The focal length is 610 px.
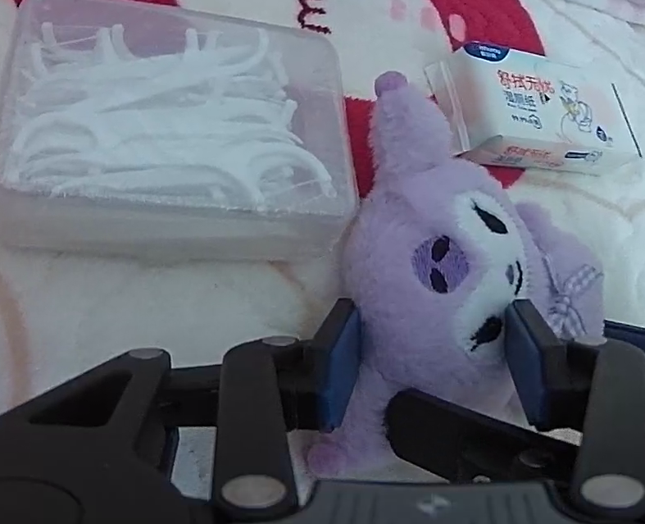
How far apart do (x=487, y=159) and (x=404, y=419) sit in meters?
0.109

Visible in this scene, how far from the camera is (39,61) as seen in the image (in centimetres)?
13.0

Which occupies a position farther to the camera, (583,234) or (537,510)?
(583,234)

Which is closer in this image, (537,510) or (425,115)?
(537,510)

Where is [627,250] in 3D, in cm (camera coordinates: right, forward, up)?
(12.5, 23.0, 0.2)

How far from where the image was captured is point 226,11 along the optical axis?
187 millimetres

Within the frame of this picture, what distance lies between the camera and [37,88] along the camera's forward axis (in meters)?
0.129

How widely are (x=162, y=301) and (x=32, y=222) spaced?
1.51 inches

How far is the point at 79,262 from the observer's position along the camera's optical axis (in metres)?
0.146

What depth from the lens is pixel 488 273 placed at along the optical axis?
146 millimetres

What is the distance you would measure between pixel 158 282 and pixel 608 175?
0.190 meters

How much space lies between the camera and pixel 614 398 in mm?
81

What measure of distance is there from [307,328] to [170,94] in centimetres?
7.1

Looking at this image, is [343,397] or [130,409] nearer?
[130,409]

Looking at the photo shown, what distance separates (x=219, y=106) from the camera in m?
0.148

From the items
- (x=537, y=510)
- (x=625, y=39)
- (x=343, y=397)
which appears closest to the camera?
(x=537, y=510)

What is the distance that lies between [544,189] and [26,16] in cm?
18.7

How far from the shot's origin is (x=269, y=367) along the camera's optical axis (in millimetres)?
102

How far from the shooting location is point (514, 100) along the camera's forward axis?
206 millimetres

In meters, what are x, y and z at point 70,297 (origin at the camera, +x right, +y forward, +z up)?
(-0.062, 0.143, -0.010)

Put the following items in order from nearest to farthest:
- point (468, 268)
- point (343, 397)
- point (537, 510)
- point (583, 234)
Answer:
1. point (537, 510)
2. point (343, 397)
3. point (468, 268)
4. point (583, 234)

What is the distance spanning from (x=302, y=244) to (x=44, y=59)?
3.22 inches

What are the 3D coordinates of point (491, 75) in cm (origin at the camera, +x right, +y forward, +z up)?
(6.0, 20.6, 6.6)
